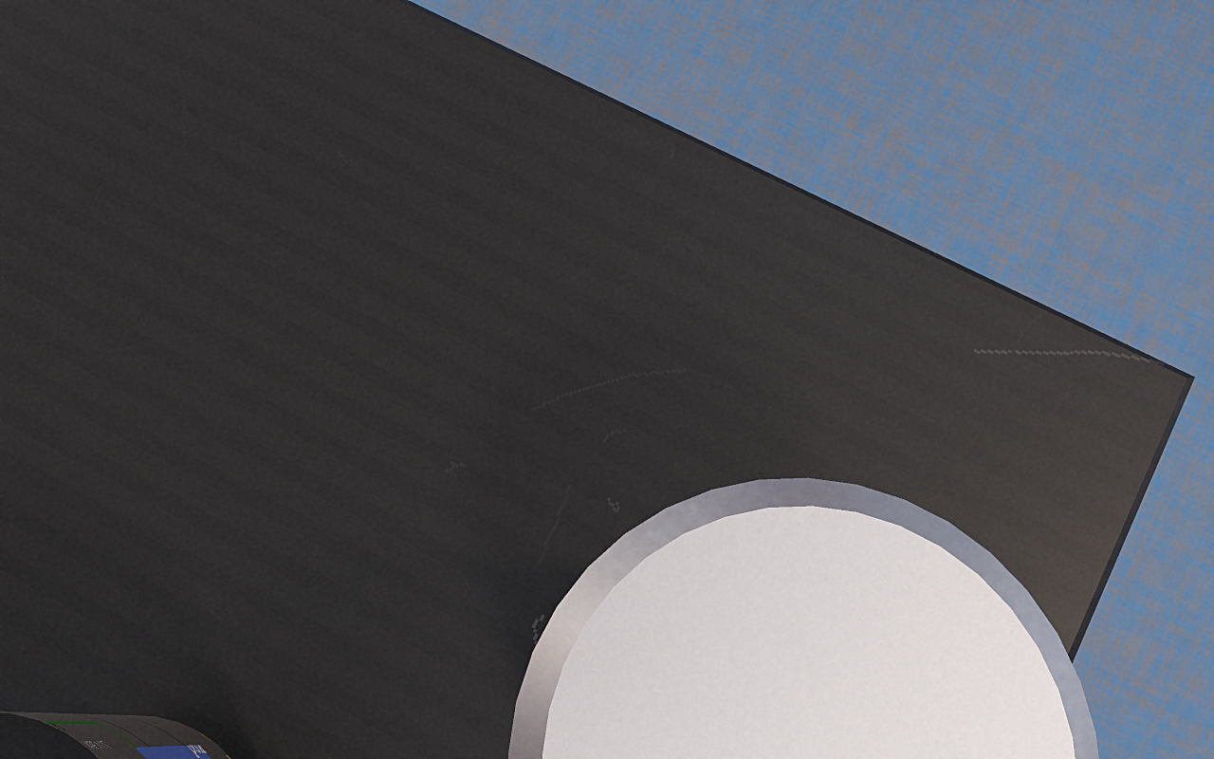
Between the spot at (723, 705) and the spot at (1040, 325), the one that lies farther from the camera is the spot at (1040, 325).
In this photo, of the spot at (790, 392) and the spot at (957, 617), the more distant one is the spot at (790, 392).
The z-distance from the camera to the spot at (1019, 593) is 150 mm.
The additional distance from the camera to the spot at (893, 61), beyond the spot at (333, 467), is 790 mm.
